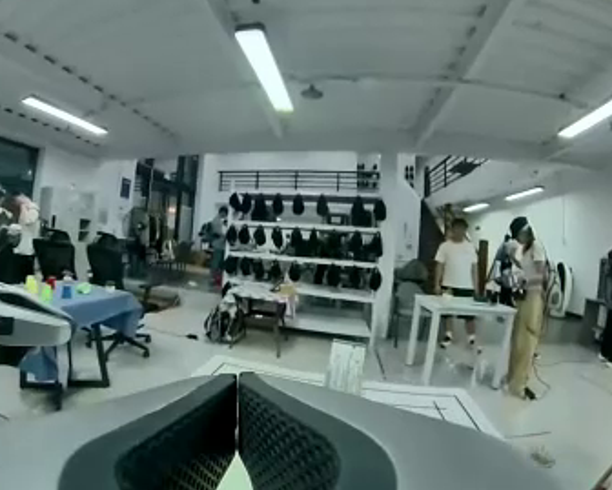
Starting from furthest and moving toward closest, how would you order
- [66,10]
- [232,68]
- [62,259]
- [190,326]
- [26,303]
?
[190,326]
[232,68]
[62,259]
[66,10]
[26,303]

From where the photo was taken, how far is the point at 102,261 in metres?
1.93

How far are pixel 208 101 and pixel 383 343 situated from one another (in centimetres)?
374.9

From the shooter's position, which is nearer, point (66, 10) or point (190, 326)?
point (66, 10)

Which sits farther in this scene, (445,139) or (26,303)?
(445,139)

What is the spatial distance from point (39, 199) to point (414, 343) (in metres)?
5.73

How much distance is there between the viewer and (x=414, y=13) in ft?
5.42

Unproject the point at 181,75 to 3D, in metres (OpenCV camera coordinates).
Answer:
(-1.238, -1.797, 2.396)

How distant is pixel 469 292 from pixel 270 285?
253.1cm

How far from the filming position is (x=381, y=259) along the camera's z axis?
361.4cm

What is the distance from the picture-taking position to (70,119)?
7.550 feet

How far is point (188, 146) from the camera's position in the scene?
418.4 centimetres

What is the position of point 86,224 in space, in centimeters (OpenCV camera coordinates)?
(-386.2, -34.4, 391.6)

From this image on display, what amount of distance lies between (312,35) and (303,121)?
1711 millimetres

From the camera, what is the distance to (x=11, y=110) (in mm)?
2315

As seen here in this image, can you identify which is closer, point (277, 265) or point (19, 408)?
point (19, 408)

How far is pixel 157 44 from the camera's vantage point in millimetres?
1861

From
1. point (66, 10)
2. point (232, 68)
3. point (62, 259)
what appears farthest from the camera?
point (232, 68)

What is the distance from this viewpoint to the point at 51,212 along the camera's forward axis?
3151 mm

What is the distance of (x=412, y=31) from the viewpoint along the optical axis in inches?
73.03

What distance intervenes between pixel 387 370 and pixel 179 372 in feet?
6.55

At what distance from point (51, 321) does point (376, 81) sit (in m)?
2.63

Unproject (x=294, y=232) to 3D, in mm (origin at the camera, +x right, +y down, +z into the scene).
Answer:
(-141, -156, 3394)
